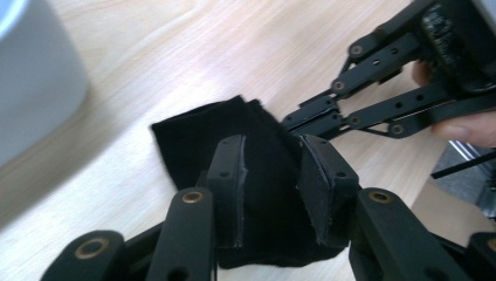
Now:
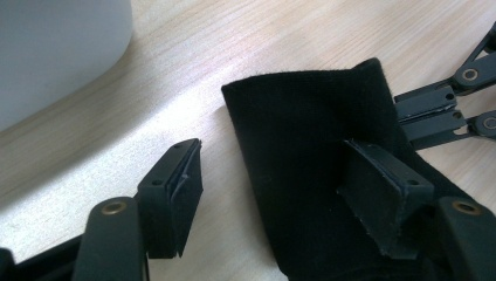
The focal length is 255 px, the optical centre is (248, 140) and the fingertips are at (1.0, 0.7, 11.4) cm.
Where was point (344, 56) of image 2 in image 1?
[263, 77]
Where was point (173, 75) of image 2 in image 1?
[125, 111]
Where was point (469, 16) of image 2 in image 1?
[367, 31]
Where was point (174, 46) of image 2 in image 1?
[123, 88]
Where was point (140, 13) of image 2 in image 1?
[93, 66]
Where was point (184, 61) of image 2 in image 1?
[132, 99]
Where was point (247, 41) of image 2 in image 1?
[182, 76]
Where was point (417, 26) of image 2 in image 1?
[323, 44]
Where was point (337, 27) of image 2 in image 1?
[256, 54]
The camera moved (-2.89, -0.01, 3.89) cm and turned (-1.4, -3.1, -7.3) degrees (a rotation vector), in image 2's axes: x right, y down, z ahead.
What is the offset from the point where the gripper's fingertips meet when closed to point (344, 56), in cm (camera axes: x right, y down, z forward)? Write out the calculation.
In image 1: (263, 77)
Lens distortion: small
With the camera's turn undone = (263, 77) rotated by (1.4, 3.1, 7.3) degrees = (285, 73)
Shift in x = 285 - 344 = -59 px
Pixels from centre = 285 - 248 = 37 px
Depth = (focal length × move right - pixels from centre × move ahead) / shift = (255 × (-2.89) - 37 × 3.89) / (-59) = (-736.95 - 143.93) / (-59) = -880.88 / (-59) = 14.9 cm
Right of the camera = (x - centre x) × depth / focal length = (344 - 248) × 14.9 / 255 = 5.6 cm
Down from the camera = (y - centre y) × depth / focal length = (56 - 140) × 14.9 / 255 = -4.9 cm
From the fingertips = (right, down, depth) - fingertips = (5.6, -4.9, 14.9) - (1.0, 0.7, 11.4) = (4.6, -5.6, 3.5) cm
Is that point where the fingertips would close? no
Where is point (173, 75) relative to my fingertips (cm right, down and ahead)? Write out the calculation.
In image 1: (125, 111)
Lens distortion: small
With the camera's turn undone = (125, 111) rotated by (1.4, 3.1, 7.3) degrees = (146, 91)
Shift in x = 146 - 173 = -27 px
Pixels from centre = 146 - 248 = -102 px
Depth = (focal length × move right - pixels from centre × move ahead) / shift = (255 × (-2.89) - (-102) × 3.89) / (-27) = (-736.95 - (-396.78)) / (-27) = -340.17 / (-27) = 12.6 cm
Right of the camera = (x - centre x) × depth / focal length = (173 - 248) × 12.6 / 255 = -3.7 cm
Down from the camera = (y - centre y) × depth / focal length = (75 - 140) × 12.6 / 255 = -3.2 cm
From the fingertips = (right, down, depth) - fingertips = (-3.7, -3.2, 12.6) - (1.0, 0.7, 11.4) = (-4.7, -3.9, 1.2) cm
Is that point where the fingertips would close? no
